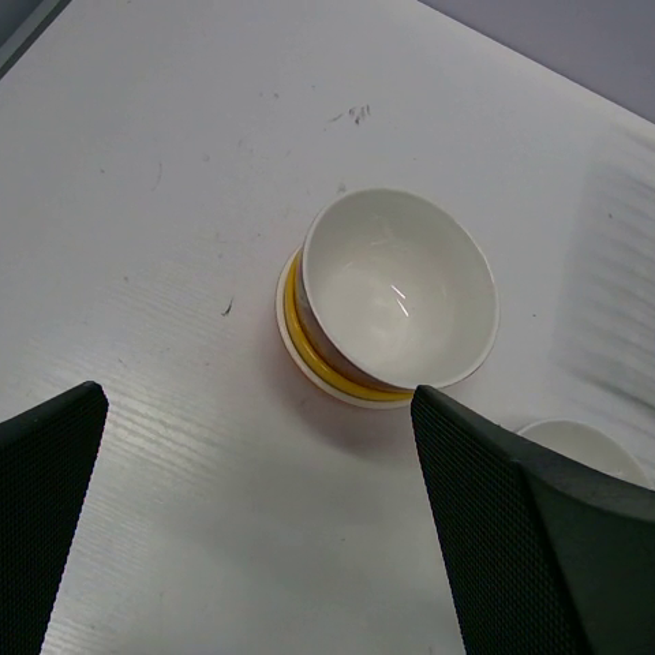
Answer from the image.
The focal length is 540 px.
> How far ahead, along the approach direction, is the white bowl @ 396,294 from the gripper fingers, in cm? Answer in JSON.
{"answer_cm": 14.7}
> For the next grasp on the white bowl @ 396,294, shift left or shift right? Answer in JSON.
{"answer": "right"}
